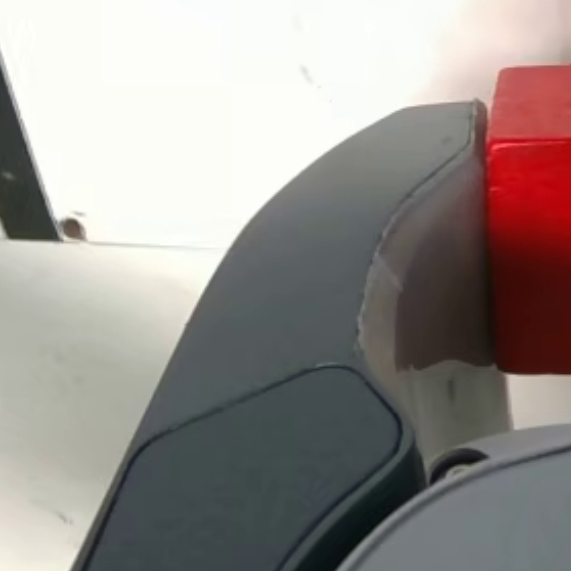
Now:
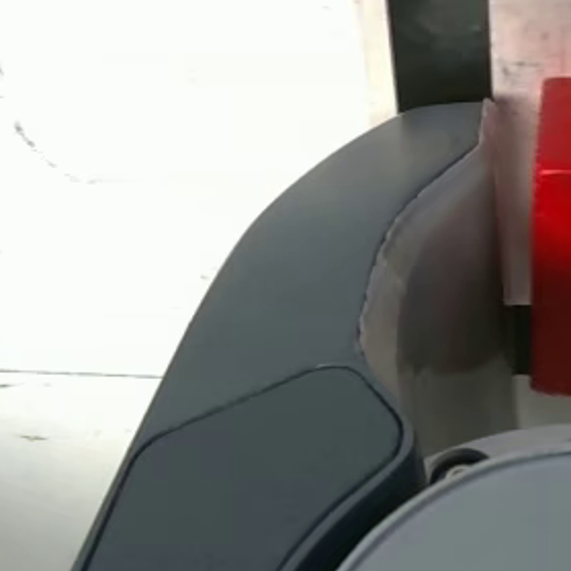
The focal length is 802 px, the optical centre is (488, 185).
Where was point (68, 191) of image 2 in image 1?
[325, 113]
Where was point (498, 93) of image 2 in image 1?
out of view
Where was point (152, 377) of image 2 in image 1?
hidden
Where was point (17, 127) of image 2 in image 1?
[296, 65]
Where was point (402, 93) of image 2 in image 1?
out of view
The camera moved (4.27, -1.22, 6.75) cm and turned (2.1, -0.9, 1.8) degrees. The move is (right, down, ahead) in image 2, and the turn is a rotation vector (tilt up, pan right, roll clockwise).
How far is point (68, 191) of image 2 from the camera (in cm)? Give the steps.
Same point in image 1: (325, 113)
Lens distortion: small
Corrected for the turn = (325, 113) rotated by (-2.1, 0.9, -1.8) degrees = (337, 148)
Parallax in x = 337 − 68 = 269 px
Pixels from centre = 337 − 488 = -151 px
Depth = (focal length × move right − pixels from centre × move ahead) ÷ parallax = (802 × 4.27 − (-151) × 6.75) ÷ 269 = (3424.54 − (-1019.25)) ÷ 269 = 4443.79 ÷ 269 = 16.5 cm
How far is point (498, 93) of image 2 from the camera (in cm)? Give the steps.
Same point in image 1: out of view, so can't triangulate
Depth ≈ 14.5 cm
